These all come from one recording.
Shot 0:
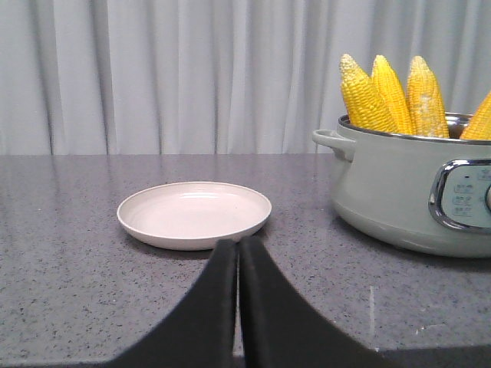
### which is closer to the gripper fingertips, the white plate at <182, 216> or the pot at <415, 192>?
The pot.

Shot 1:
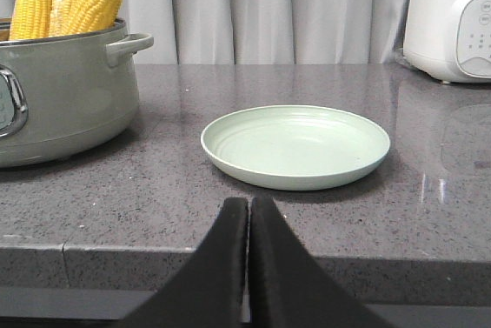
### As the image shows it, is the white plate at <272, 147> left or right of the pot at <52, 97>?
Right.

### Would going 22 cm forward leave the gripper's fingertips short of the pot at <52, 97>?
Yes.

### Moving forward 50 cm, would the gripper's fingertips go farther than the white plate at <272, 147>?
Yes.

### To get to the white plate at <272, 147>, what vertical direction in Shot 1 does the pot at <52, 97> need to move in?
Down.

